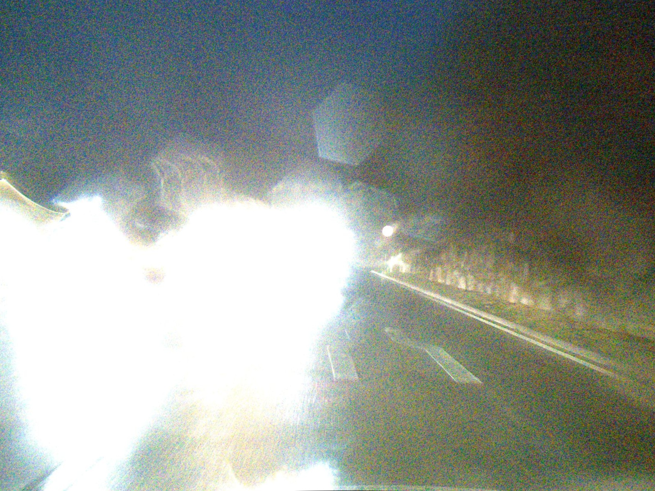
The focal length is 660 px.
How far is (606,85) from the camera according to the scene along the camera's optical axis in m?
20.6

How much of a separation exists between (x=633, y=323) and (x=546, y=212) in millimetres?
15015

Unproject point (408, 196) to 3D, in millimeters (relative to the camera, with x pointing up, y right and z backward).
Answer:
(3520, 6173, -49908)

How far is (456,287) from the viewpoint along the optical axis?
72.9ft

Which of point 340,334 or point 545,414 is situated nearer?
point 545,414

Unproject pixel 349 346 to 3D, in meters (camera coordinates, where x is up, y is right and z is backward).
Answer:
(-1.52, 0.35, -10.45)

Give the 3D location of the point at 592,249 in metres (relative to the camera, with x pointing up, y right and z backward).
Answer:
(-0.08, 5.05, -12.48)

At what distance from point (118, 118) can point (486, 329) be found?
1520 inches

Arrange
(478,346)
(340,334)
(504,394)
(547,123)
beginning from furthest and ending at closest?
(547,123) > (340,334) > (478,346) > (504,394)

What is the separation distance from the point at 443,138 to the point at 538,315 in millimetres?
23173

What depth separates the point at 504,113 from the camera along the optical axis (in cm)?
3049

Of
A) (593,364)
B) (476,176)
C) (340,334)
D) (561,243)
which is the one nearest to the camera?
(593,364)

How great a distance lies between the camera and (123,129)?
45796mm

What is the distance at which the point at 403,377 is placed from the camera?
7.98 meters

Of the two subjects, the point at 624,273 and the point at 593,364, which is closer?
the point at 593,364

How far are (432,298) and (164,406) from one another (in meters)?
14.8

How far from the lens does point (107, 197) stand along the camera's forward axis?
78310 mm

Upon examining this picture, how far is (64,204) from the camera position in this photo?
68.6 m

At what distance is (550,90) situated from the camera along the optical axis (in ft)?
76.8

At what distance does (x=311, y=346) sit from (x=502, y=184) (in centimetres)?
2255

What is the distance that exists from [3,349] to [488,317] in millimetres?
9781

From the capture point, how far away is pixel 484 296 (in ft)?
59.6

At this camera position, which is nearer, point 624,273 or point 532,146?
point 624,273
